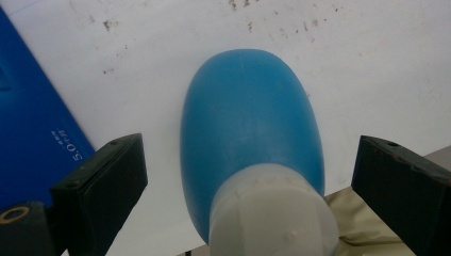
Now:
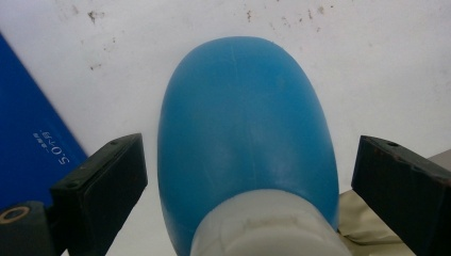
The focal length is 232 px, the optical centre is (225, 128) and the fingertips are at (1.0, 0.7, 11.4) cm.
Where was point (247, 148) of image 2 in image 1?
[254, 135]
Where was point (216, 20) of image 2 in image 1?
[220, 30]
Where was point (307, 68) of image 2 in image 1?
[303, 75]
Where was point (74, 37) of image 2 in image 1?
[90, 44]
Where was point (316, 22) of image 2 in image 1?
[311, 34]
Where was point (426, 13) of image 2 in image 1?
[409, 27]
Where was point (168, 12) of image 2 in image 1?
[176, 22]
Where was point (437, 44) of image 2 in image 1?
[421, 55]
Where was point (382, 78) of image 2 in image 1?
[371, 85]
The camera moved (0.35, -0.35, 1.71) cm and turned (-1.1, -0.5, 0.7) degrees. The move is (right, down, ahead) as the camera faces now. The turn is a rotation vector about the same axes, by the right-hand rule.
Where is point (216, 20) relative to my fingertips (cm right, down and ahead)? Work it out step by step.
Match in image 1: (220, 30)
Lens distortion: small
With the camera's turn undone = (220, 30) rotated by (1.1, 0.5, -0.7) degrees = (221, 25)
Disparity in x = 221 - 216 = 5 px, too small to triangulate
Depth: about 19.1 cm
Right of the camera = (x - centre x) * depth / focal length = (216 - 225) * 19.1 / 232 = -0.7 cm
Down from the camera = (y - centre y) * depth / focal length = (20 - 128) * 19.1 / 232 = -8.9 cm
From the fingertips = (right, down, depth) - fingertips = (-0.7, -8.9, 19.1) - (1.0, 0.7, 11.4) = (-1.7, -9.6, 7.7) cm
If I closed now, would that point be between the fingertips? no
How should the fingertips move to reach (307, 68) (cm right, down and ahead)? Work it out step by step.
Match in image 1: (303, 75)
Lens distortion: small
With the camera's turn undone = (303, 75) rotated by (1.1, 0.5, -0.7) degrees = (305, 69)
Disparity in x = 305 - 307 = -2 px, too small to triangulate
Depth: about 21.3 cm
Right of the camera = (x - centre x) * depth / focal length = (307 - 225) * 21.3 / 232 = 7.5 cm
Down from the camera = (y - centre y) * depth / focal length = (68 - 128) * 21.3 / 232 = -5.5 cm
From the fingertips = (right, down, depth) - fingertips = (7.5, -5.5, 21.3) - (1.0, 0.7, 11.4) = (6.5, -6.2, 9.9) cm
If I closed now, would that point be between the fingertips? no
